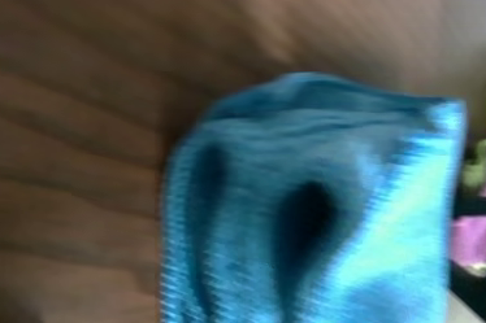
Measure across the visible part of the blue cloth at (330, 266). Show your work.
Actual span ≈ 7.9 cm
Opposite edges: (164, 250), (446, 278)
Apparent span = √((446 − 164)² + (278 − 250)²) = 283 px
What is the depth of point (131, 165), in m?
0.108
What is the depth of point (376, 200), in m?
0.098
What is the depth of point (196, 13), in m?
0.113
